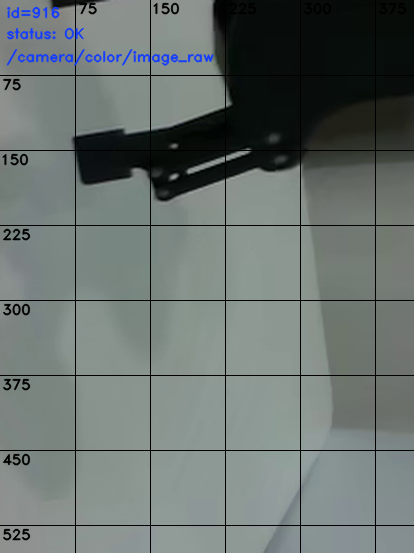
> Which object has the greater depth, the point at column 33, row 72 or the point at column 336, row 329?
The point at column 336, row 329 is farther.
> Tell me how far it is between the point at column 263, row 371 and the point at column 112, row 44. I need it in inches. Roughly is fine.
About 11 inches.
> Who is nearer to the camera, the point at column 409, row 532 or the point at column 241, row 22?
The point at column 241, row 22 is closer to the camera.
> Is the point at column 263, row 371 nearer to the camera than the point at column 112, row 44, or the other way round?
The point at column 112, row 44, it seems.
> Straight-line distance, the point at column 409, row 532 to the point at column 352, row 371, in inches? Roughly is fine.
Roughly 16 inches.
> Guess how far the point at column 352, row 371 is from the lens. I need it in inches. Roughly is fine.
Somewhere near 45 inches.
